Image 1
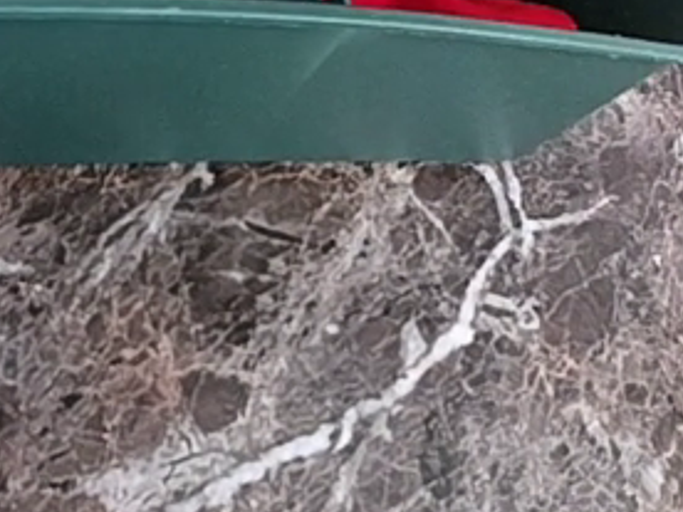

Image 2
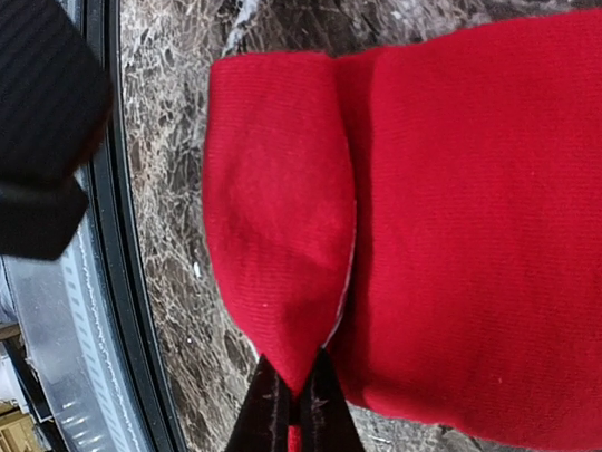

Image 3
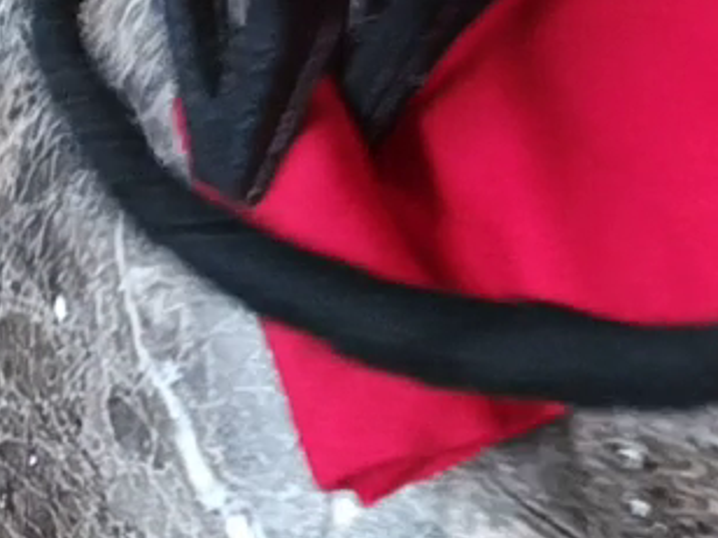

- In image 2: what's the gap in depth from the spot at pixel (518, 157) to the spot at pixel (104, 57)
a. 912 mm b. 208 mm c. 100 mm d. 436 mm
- c. 100 mm
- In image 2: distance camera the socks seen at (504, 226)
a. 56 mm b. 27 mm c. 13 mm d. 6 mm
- a. 56 mm
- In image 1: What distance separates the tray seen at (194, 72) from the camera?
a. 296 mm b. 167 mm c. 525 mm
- b. 167 mm
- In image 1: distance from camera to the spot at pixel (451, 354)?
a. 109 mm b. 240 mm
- b. 240 mm
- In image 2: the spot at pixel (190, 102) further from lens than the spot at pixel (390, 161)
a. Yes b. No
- a. Yes
